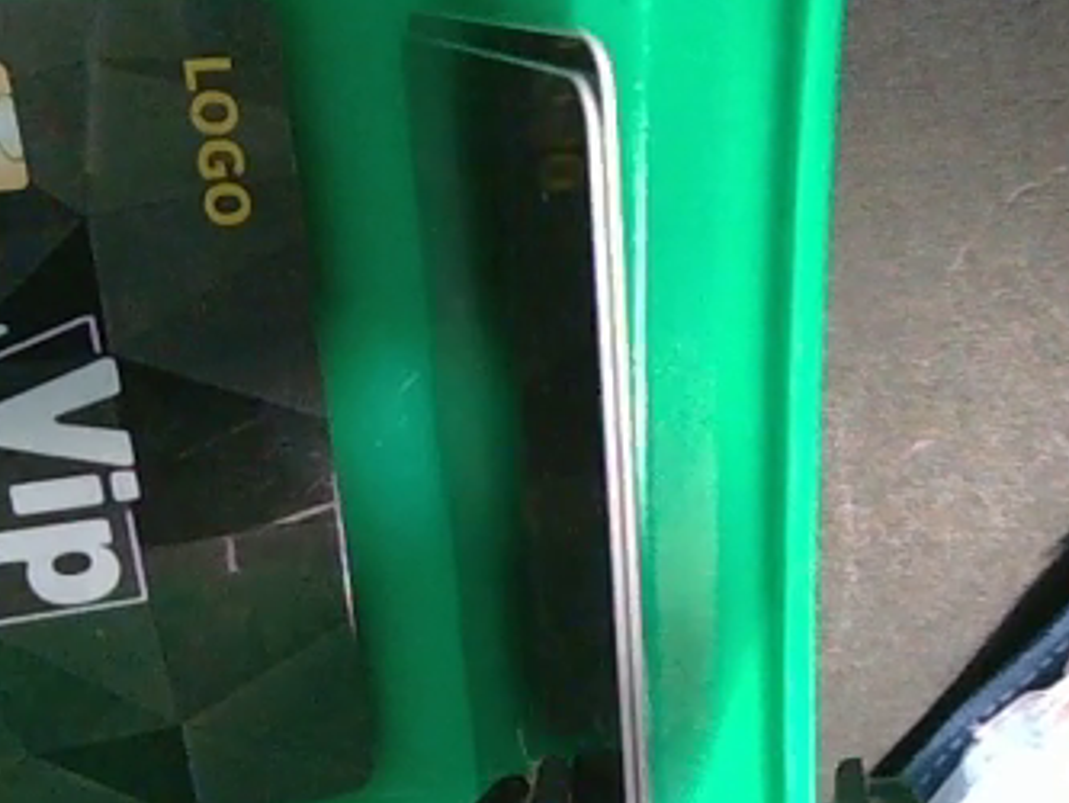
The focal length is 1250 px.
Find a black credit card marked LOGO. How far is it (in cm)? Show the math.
Location: (33, 441)
Opposite edges: (15, 346), (70, 610)
Size in the image = sqrt((70 - 15)^2 + (610 - 346)^2) = 270 px
Physical size ≈ 2.6 cm
Depth = focal length * physical size / size in the image = 1250 * 2.6 / 270 = 12.0 cm
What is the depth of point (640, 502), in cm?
8.4
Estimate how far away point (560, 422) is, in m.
0.087
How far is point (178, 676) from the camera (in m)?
0.126
